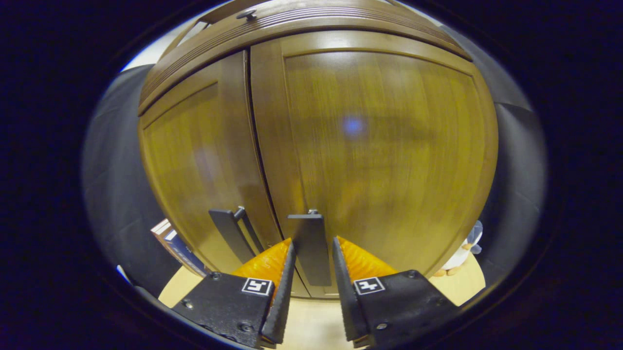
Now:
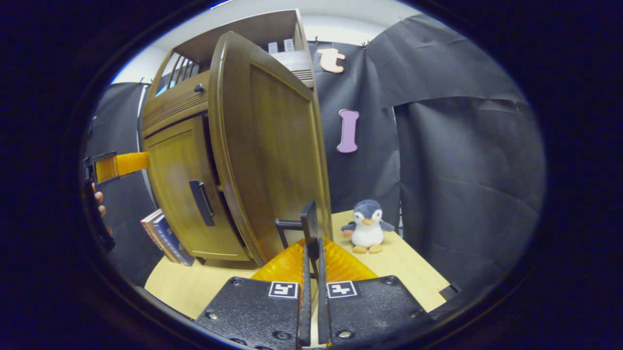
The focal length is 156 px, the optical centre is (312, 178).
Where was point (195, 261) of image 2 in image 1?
hidden
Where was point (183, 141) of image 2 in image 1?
[195, 109]
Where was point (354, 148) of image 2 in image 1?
hidden
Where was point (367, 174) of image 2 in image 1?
hidden
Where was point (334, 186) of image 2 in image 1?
hidden
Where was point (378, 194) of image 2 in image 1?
hidden
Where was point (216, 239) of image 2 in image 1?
hidden
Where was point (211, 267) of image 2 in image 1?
hidden
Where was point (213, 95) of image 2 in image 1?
moved
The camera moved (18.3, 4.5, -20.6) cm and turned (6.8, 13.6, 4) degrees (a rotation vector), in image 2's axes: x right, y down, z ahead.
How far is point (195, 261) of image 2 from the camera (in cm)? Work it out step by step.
Same point in image 1: hidden, so can't triangulate
Estimated depth ≈ 48.2 cm
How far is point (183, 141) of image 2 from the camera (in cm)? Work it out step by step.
Same point in image 1: (195, 109)
Lens distortion: too large to triangulate
Estimated depth ≈ 29.4 cm
